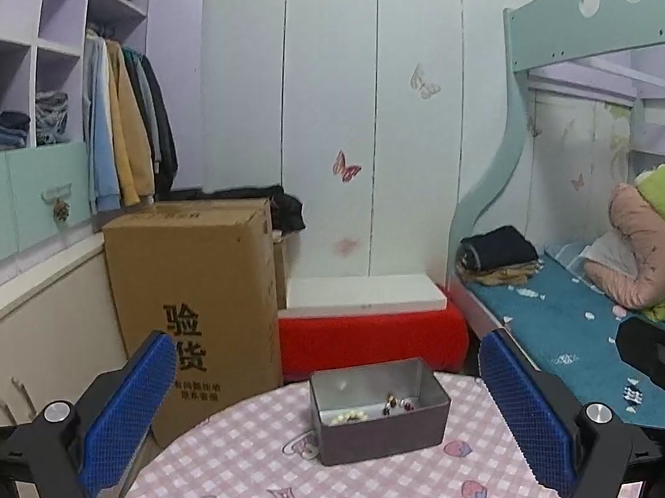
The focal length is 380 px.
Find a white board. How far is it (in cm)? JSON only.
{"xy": [330, 14], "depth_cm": 148.1}
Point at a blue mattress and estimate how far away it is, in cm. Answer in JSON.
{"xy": [562, 319], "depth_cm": 117.2}
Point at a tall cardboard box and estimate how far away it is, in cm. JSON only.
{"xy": [191, 269], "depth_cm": 94.8}
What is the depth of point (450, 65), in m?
1.558
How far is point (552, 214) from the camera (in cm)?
174.6
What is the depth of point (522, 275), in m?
1.490
